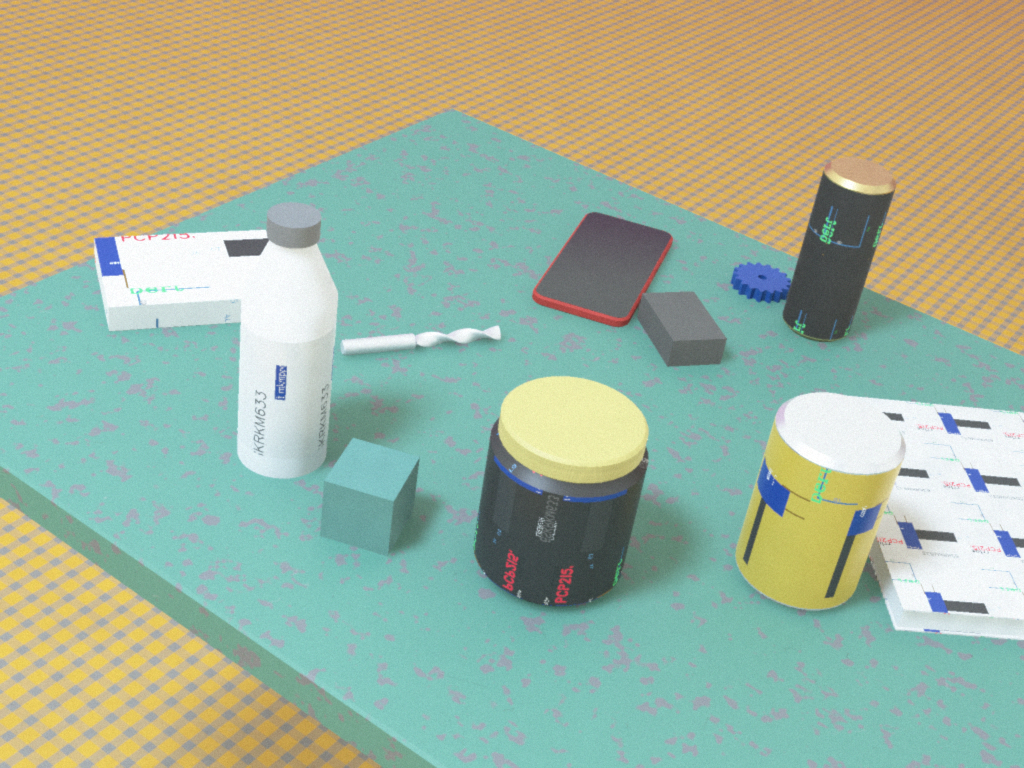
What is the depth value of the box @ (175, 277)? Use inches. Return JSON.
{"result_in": 38.8}

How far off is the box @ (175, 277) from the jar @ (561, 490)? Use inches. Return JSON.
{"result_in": 15.1}

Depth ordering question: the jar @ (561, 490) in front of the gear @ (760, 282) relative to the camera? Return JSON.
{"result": true}

